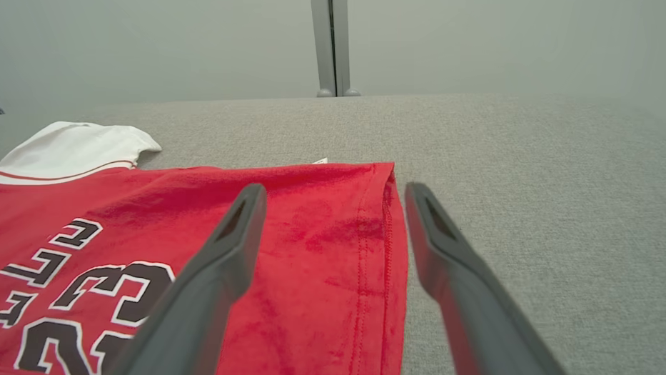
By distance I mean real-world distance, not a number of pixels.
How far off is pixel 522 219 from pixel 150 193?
28.2 centimetres

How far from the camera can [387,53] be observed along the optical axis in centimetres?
77.7

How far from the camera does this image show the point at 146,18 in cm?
77.9

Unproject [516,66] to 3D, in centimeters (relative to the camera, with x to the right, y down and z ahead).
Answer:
(40.3, -26.5, 76.5)

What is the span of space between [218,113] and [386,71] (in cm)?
47.0

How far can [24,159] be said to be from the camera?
35.3 centimetres

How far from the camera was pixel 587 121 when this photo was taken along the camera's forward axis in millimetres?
392

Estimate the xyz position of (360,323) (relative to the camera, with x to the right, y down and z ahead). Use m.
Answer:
(0.016, 0.079, 0.210)

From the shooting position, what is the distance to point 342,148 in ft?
1.176

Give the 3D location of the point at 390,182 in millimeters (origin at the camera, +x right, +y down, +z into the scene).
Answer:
(48, -4, 296)

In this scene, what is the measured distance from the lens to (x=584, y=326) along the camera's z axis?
0.206m

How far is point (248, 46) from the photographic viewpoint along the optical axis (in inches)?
31.44

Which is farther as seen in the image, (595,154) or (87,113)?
(87,113)

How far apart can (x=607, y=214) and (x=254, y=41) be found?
0.741 m

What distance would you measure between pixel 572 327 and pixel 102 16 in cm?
101.7

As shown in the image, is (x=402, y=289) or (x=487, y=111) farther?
(x=487, y=111)

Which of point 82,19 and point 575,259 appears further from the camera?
point 82,19

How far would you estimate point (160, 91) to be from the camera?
2.900ft

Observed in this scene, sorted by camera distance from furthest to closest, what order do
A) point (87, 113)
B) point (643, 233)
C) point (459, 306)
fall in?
point (87, 113) > point (643, 233) > point (459, 306)

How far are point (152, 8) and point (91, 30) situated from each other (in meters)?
0.182

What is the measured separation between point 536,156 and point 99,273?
1.230ft

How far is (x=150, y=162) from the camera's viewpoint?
0.358 meters

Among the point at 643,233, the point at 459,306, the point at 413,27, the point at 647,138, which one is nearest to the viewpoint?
the point at 459,306
